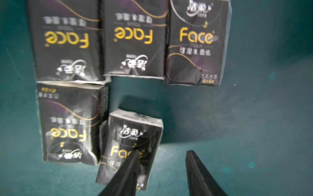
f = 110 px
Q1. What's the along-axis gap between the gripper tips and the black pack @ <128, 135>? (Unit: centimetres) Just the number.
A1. 0.7

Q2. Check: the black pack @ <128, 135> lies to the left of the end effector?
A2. yes

